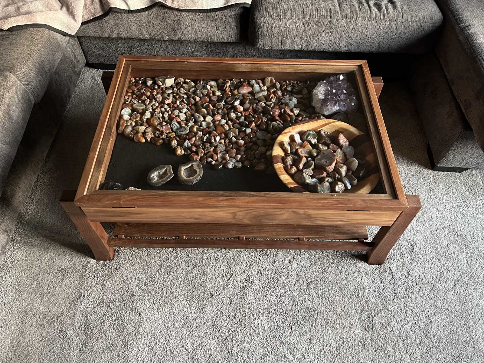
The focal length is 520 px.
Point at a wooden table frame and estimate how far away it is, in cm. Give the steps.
Position in the image: (239, 205)
Opposite edges: (65, 191), (418, 198)
Apparent size = sqrt((418 - 65)**2 + (198 - 191)**2) = 353 px
Physical size ~ 119.5 cm
Depth = focal length * physical size / apparent size = 520 * 119.5 / 353 = 176.0 cm
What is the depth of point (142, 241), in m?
1.871
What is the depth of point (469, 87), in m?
2.039
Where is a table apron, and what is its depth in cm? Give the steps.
Position in the image: (244, 215)
Opposite edges: (84, 210), (396, 217)
Apparent size = sqrt((396 - 84)**2 + (217 - 210)**2) = 312 px
Physical size ~ 101.2 cm
Depth = focal length * physical size / apparent size = 520 * 101.2 / 312 = 168.7 cm
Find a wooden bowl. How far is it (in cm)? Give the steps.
Position in the image: (334, 130)
Opposite edges: (274, 144), (376, 159)
Apparent size = sqrt((376 - 274)**2 + (159 - 144)**2) = 103 px
Physical size ~ 35.1 cm
Depth = focal length * physical size / apparent size = 520 * 35.1 / 103 = 177.2 cm
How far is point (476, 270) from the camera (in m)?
1.955
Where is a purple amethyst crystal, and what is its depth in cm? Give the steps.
Position in the image: (334, 96)
Opposite edges: (312, 97), (355, 94)
Apparent size = sqrt((355 - 312)**2 + (97 - 94)**2) = 43 px
Physical size ~ 15.7 cm
Depth = focal length * physical size / apparent size = 520 * 15.7 / 43 = 189.9 cm
